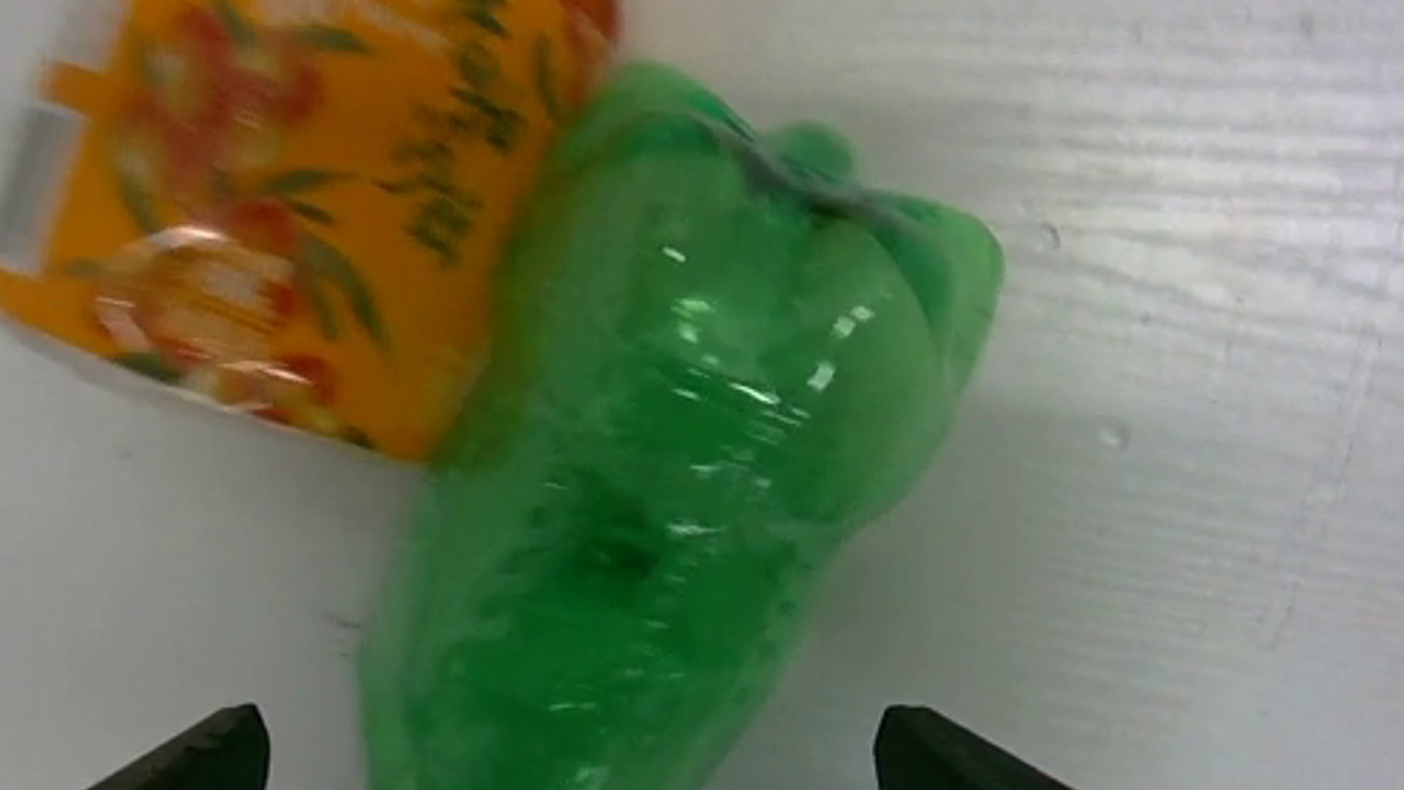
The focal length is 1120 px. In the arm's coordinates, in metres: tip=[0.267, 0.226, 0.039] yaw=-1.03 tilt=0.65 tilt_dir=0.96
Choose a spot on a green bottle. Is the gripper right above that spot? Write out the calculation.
Green bottle: at (652, 524)
Going straight down, the gripper lands at: (567, 734)
Offset right in the picture ~ 0.015 m
Offset up in the picture ~ 0.032 m
Picture right, in the arm's axes = (cos(yaw), sin(yaw)) = (cos(-1.03), sin(-1.03)) = (0.515, -0.857)
Picture up, in the arm's axes = (-sin(yaw), cos(yaw)) = (0.857, 0.515)
Move = offset right * picture right + offset up * picture up = 0.015 * (0.515, -0.857) + 0.032 * (0.857, 0.515) = (0.035, 0.004) m
New position = tip + move = (0.267, 0.226) + (0.035, 0.004) = (0.302, 0.230) m
Distance to move = sqrt(0.035**2 + 0.004**2) = 0.035 m
Lined up (within 0.02 m)? 0.035 >= 0.02, so no
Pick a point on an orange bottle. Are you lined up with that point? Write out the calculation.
Orange bottle: at (311, 123)
Going straight down, the gripper lands at: (567, 734)
Offset right in the picture ~ -0.022 m
Offset up in the picture ~ 0.075 m
Picture right, in the arm's axes = (cos(yaw), sin(yaw)) = (cos(-1.03), sin(-1.03)) = (0.515, -0.857)
Picture up, in the arm's axes = (-sin(yaw), cos(yaw)) = (0.857, 0.515)
Move = offset right * picture right + offset up * picture up = -0.022 * (0.515, -0.857) + 0.075 * (0.857, 0.515) = (0.053, 0.057) m
New position = tip + move = (0.267, 0.226) + (0.053, 0.057) = (0.320, 0.283) m
Distance to move = sqrt(0.053**2 + 0.057**2) = 0.078 m
Lined up (within 0.02 m)? 0.078 >= 0.02, so no
